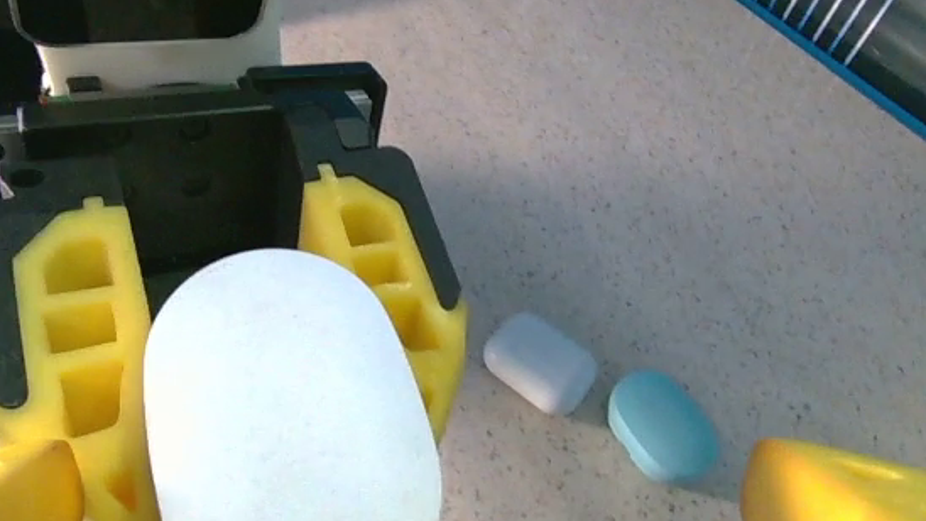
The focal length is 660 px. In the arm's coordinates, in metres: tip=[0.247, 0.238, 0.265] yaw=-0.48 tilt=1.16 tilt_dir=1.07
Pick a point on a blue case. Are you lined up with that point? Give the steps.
Blue case: pixel (663, 422)
Spot straight below the gripper: (409, 484)
Offset right in the picture ~ 0.141 m
Offset up in the picture ~ 0.108 m
Picture right, in the arm's axes = (cos(yaw), sin(yaw)) = (cos(-0.48), sin(-0.48)) = (0.887, -0.462)
Picture up, in the arm's axes = (-sin(yaw), cos(yaw)) = (0.462, 0.887)
Move = offset right * picture right + offset up * picture up = 0.141 * (0.887, -0.462) + 0.108 * (0.462, 0.887) = (0.175, 0.031) m
New position = tip + move = (0.247, 0.238) + (0.175, 0.031) = (0.422, 0.269) m
Distance to move = sqrt(0.175**2 + 0.031**2) = 0.178 m
Lined up (within 0.02 m)? 0.178 >= 0.02, so no
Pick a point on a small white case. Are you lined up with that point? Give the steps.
Small white case: pixel (541, 361)
Spot straight below the gripper: (409, 484)
Offset right in the picture ~ 0.084 m
Offset up in the picture ~ 0.145 m
Picture right, in the arm's axes = (cos(yaw), sin(yaw)) = (cos(-0.48), sin(-0.48)) = (0.887, -0.462)
Picture up, in the arm's axes = (-sin(yaw), cos(yaw)) = (0.462, 0.887)
Move = offset right * picture right + offset up * picture up = 0.084 * (0.887, -0.462) + 0.145 * (0.462, 0.887) = (0.141, 0.090) m
New position = tip + move = (0.247, 0.238) + (0.141, 0.090) = (0.388, 0.328) m
Distance to move = sqrt(0.141**2 + 0.090**2) = 0.167 m
Lined up (within 0.02 m)? 0.167 >= 0.02, so no
